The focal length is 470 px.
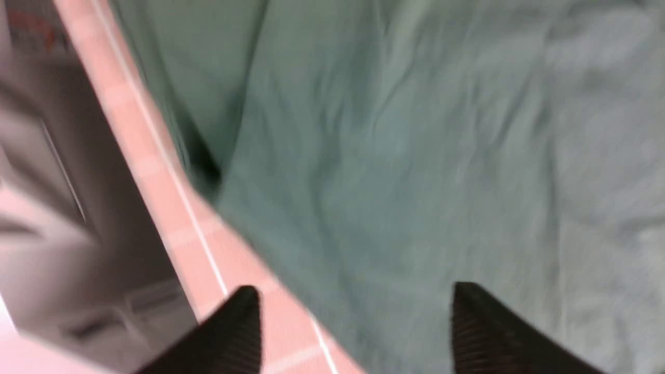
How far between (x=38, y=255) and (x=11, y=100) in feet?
0.54

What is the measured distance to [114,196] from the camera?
55.2cm

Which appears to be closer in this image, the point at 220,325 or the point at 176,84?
the point at 220,325

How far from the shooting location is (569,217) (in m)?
0.29

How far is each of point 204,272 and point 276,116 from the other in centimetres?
10.4

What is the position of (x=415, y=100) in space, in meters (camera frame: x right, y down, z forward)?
(0.045, -0.059, 0.291)

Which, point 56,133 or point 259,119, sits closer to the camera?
point 259,119

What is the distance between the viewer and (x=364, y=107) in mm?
288

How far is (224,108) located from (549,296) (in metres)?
0.23

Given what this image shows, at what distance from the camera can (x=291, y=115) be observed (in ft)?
0.94

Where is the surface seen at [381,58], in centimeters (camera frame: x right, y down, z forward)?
(2.4, -8.5, 29.2)

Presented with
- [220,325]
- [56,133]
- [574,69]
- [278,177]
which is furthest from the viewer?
[56,133]

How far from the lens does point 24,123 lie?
46.2 centimetres

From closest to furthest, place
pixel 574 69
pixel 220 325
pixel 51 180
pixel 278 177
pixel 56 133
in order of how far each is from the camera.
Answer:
pixel 220 325 → pixel 278 177 → pixel 574 69 → pixel 51 180 → pixel 56 133

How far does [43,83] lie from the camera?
518 mm

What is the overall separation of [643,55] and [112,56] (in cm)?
33.4

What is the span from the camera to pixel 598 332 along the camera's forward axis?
0.968 ft

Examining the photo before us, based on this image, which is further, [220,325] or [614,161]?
[614,161]

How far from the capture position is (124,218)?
21.75 inches

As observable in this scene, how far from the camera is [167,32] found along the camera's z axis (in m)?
0.29

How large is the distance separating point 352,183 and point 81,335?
0.31 meters

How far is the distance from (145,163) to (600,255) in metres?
0.29

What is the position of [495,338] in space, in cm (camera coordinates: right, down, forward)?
(2.8, 2.6, 8.8)
